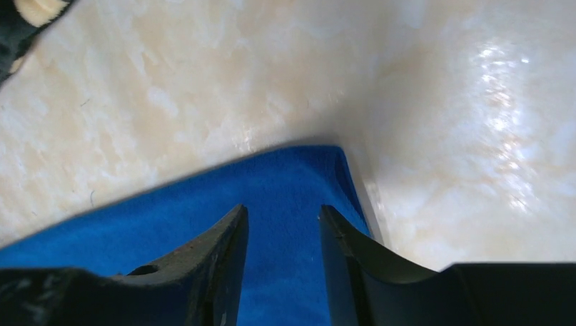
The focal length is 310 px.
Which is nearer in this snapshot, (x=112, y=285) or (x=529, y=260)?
(x=112, y=285)

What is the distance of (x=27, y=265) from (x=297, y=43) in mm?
397

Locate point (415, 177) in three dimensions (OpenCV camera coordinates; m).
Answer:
(0.064, 0.008, 0.154)

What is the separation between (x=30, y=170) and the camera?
28.7 centimetres

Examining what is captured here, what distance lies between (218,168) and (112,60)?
99 mm

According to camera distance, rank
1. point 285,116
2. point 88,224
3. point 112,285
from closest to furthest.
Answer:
point 112,285 → point 285,116 → point 88,224

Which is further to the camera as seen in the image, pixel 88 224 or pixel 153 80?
pixel 88 224

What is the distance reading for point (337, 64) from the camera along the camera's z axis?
0.15 m

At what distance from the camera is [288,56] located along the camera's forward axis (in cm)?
15.6

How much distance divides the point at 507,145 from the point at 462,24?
0.06 m

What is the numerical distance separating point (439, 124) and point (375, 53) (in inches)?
1.73

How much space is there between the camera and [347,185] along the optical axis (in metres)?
0.17

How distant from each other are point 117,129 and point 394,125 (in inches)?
7.44

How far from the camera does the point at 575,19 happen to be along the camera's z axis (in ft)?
0.36

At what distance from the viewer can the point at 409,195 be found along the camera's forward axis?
0.16m

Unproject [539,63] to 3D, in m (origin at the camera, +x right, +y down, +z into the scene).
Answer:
(0.099, -0.039, 0.119)

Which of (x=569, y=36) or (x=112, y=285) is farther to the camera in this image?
(x=569, y=36)

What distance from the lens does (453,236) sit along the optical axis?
15.7 cm

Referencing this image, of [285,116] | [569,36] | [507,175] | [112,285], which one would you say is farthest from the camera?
[285,116]

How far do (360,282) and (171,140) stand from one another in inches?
6.78

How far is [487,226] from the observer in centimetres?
14.9

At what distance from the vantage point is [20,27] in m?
0.20

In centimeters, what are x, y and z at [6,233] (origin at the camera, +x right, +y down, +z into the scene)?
(-32.4, 8.1, 35.6)
